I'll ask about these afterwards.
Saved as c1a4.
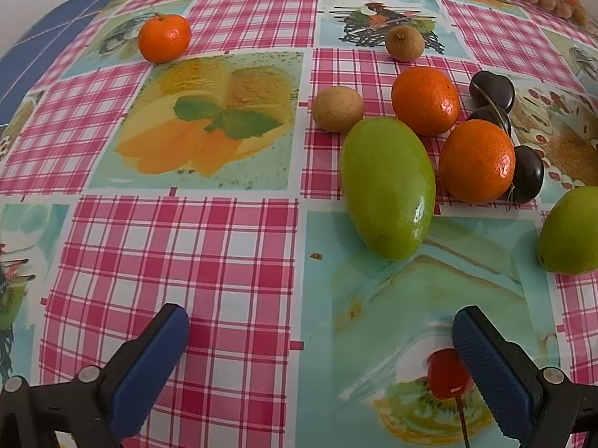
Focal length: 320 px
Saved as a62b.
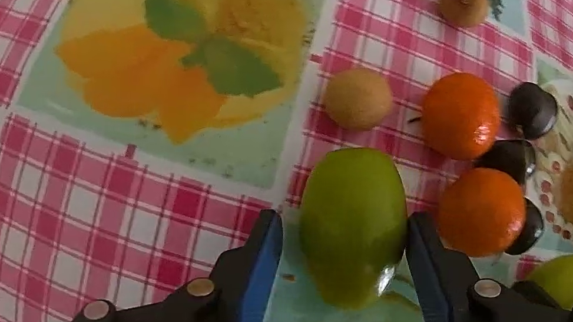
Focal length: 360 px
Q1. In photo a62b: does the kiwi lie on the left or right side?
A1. right

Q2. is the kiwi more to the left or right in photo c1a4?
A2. right

